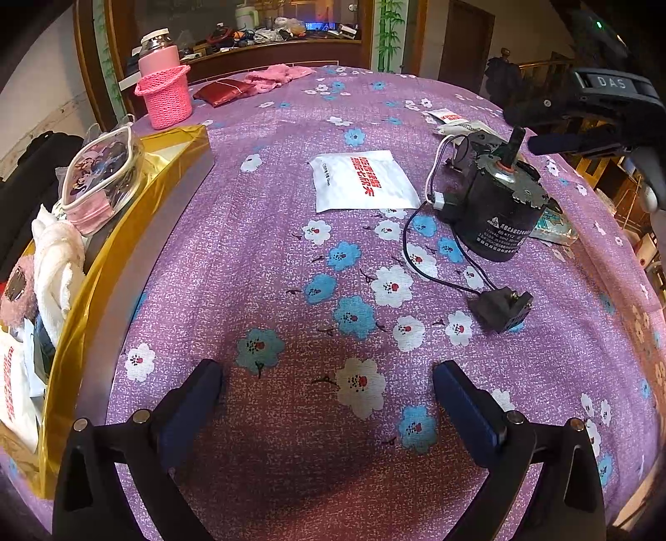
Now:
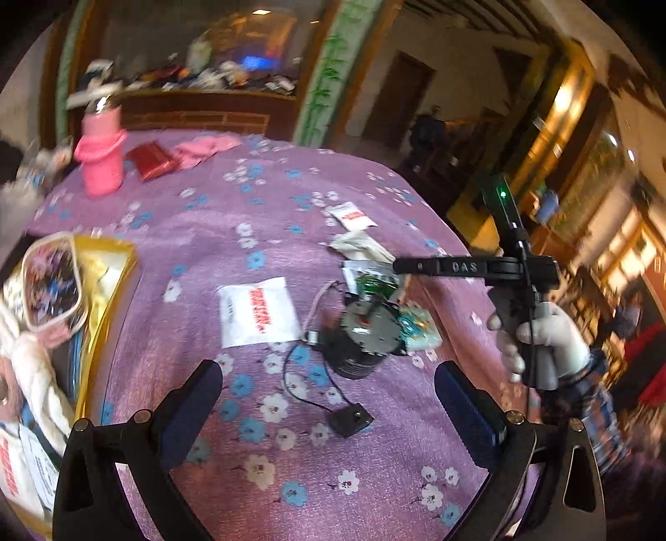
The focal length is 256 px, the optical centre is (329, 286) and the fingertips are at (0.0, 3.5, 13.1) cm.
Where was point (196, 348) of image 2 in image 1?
[280, 213]
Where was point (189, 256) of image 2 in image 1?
[272, 140]
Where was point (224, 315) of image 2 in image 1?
[319, 181]
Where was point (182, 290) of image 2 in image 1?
[263, 161]
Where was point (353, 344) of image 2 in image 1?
[500, 190]
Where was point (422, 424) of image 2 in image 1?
[578, 330]
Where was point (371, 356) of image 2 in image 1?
[522, 210]
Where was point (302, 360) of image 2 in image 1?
[426, 230]
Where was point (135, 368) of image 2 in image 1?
[190, 238]
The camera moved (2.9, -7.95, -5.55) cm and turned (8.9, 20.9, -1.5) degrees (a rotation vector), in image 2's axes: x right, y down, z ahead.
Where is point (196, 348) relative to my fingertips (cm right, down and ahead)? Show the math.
Same point in image 1: (280, 213)
Lens distortion: too large to triangulate
Depth by eye ~ 20.1 cm
Right of the camera ~ -11.7 cm
Down from the camera ~ 5.5 cm
Offset = (right, down, depth) - fingertips = (-11.7, 5.5, 20.1) - (0.0, 3.5, 13.1) = (-11.7, 2.0, 7.0) cm
Between the fingers? no
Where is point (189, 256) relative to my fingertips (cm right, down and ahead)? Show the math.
Same point in image 1: (272, 140)
Lens distortion: too large to triangulate
Depth by eye ~ 26.0 cm
Right of the camera ~ -16.0 cm
Down from the camera ~ -3.4 cm
Offset = (right, down, depth) - fingertips = (-16.0, -3.4, 26.0) - (0.0, 3.5, 13.1) = (-16.0, -6.9, 12.9) cm
Between the fingers? no
